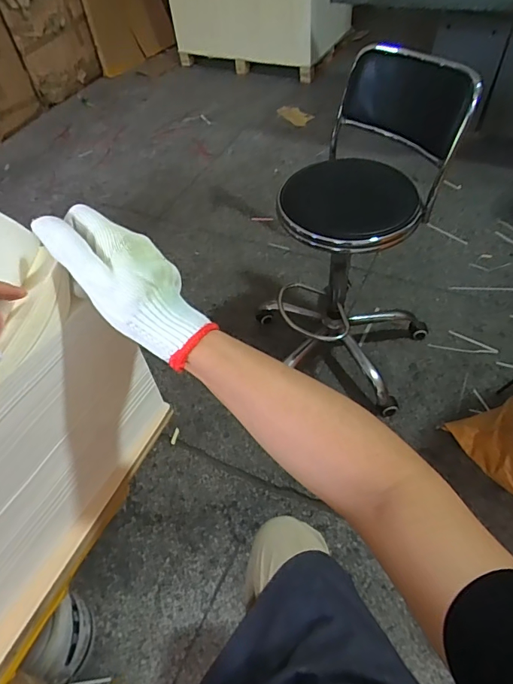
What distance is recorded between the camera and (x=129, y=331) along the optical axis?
332mm

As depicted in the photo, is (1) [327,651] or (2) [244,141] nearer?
(1) [327,651]

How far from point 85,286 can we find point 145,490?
1.105 m

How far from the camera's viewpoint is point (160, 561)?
3.908 feet

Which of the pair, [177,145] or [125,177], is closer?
[125,177]

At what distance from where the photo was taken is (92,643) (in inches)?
42.12

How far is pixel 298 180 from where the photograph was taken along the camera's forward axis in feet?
4.420

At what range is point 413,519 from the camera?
29.5 cm

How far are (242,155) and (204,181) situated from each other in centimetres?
25.7

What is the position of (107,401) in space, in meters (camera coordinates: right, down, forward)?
(-0.149, 0.060, 0.442)

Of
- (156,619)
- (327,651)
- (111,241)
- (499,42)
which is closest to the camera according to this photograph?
(111,241)

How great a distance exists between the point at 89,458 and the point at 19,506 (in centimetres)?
7.7

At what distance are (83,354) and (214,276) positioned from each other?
1.477 m

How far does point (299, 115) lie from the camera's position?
2568 mm

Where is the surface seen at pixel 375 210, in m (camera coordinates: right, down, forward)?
(0.319, -0.351, 1.186)

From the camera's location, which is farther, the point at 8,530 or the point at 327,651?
the point at 327,651

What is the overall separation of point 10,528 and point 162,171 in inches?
87.89

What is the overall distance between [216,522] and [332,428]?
101.9 centimetres

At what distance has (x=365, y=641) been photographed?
0.535 metres

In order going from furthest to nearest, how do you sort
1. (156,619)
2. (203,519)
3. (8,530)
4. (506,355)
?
(506,355)
(203,519)
(156,619)
(8,530)

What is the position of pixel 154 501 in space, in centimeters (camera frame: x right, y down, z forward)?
(-29.4, 46.2, 128.2)

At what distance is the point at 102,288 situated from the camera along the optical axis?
324mm

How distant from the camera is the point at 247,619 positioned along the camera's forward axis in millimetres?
629
